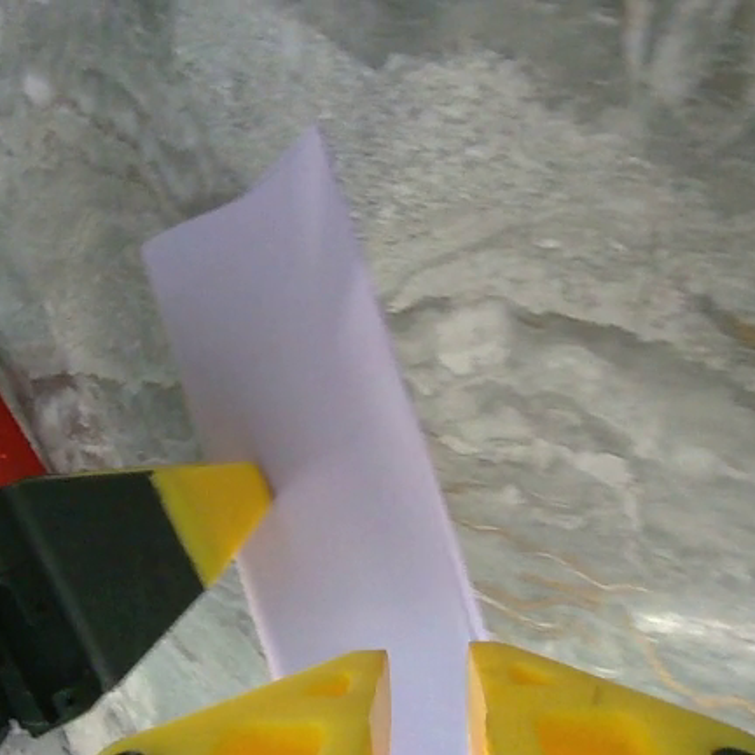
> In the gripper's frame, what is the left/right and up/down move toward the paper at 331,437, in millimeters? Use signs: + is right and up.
[-28, -22]
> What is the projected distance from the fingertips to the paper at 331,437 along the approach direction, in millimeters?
117
